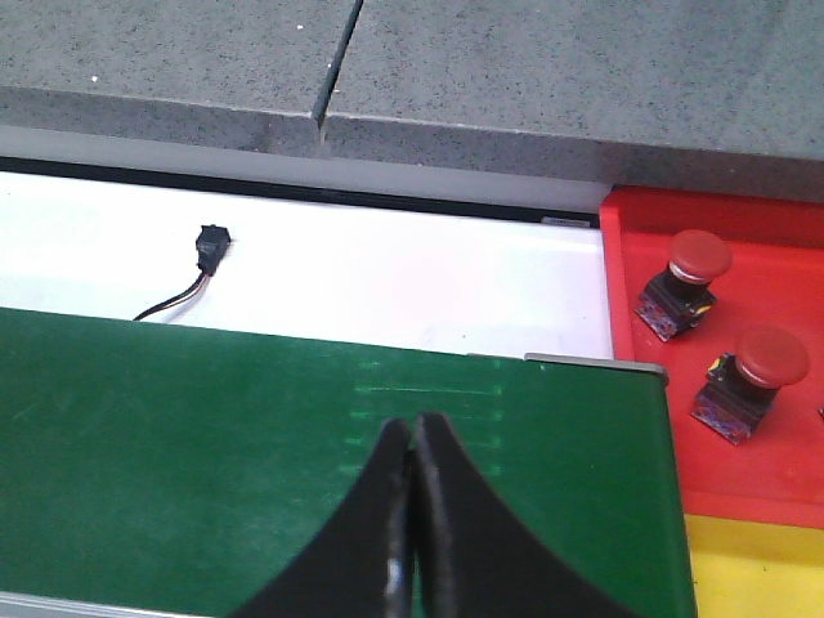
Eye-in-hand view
fingertips to the yellow tray at pixel (753, 569), forward component along the tool axis only?
Answer:
18.1 cm in the pointing direction.
Give me the side offset to the yellow tray at pixel (753, 569), measured from the fingertips.
Answer:
18.7 cm right, roughly.
Give the two-axis move, ignoring depth, that centers the gripper on the red tray at pixel (765, 479).
Answer:
Roughly 21.0 cm right and 16.8 cm down.
Tell me whether the jaws would still fall short of the red tray at pixel (765, 479) once pushed 28 cm along their axis.
Answer:
No.
The glossy green conveyor belt within 46 cm of the fingers' ends?
Answer:
Yes.
